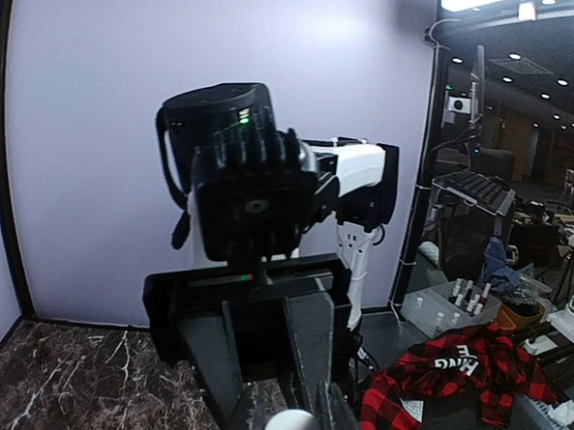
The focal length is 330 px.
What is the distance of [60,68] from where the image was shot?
54.7cm

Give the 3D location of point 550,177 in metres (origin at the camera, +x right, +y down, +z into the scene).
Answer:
(4.239, -0.634, 4.171)

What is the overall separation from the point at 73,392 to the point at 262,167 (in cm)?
65.0

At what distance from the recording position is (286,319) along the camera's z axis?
13.6 centimetres

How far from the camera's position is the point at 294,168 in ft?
0.303

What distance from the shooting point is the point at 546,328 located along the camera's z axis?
29.81 inches

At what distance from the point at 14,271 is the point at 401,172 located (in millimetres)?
999

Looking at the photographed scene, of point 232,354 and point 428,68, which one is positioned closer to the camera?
point 232,354

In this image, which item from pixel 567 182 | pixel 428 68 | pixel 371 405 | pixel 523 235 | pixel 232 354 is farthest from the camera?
pixel 567 182

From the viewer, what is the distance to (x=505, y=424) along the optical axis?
0.460 meters

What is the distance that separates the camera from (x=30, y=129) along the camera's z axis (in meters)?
0.573

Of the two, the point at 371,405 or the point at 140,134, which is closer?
the point at 371,405

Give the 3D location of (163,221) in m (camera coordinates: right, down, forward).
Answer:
(-0.271, 0.014, 0.694)

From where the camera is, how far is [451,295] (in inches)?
34.78

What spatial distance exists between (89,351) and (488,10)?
1.022 m

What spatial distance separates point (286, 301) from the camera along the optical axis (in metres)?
0.140

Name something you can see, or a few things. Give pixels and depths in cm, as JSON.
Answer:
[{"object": "plaid garment", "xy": [451, 376], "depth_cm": 56.1}]

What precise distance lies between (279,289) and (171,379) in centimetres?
55.7
